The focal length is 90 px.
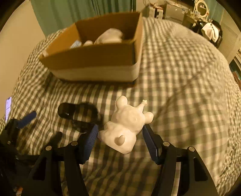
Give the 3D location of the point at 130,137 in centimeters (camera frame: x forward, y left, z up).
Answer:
(10.9, -1.5, -4.7)

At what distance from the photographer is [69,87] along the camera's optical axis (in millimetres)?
225

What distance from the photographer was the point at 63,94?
0.712ft

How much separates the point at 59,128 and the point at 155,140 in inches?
7.97

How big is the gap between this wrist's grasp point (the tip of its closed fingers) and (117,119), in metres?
0.016

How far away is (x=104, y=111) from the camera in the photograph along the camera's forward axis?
174 millimetres

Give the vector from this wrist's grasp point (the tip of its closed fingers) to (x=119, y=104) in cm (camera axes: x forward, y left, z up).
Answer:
(0.0, 0.0, 3.0)

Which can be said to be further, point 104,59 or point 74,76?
point 74,76

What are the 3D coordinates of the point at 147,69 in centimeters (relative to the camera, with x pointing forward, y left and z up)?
(19.9, -6.6, 7.1)

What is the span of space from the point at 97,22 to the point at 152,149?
354 mm

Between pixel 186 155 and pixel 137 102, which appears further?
pixel 137 102

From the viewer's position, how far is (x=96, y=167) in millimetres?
132

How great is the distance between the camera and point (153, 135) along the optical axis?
9.2 cm

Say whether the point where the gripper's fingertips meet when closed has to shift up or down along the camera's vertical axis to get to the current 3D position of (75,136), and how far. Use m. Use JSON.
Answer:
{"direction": "down", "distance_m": 0.038}

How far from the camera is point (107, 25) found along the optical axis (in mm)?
226

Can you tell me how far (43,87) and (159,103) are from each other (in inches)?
13.25

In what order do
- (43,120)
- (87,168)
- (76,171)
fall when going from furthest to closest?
(43,120) → (87,168) → (76,171)

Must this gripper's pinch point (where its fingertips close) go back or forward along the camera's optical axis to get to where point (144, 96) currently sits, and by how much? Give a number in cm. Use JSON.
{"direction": "forward", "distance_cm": 4.6}

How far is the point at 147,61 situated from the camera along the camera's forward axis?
20.8 cm

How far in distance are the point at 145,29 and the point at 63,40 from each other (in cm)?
30.4

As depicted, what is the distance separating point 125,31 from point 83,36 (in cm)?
15.2

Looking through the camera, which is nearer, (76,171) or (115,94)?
(76,171)

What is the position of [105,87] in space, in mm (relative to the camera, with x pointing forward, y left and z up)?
(200, 29, 27)

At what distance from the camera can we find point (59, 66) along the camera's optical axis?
6.55 inches

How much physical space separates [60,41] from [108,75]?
19.6 centimetres

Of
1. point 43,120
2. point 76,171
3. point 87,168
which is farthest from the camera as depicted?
point 43,120

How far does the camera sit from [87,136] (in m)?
0.088
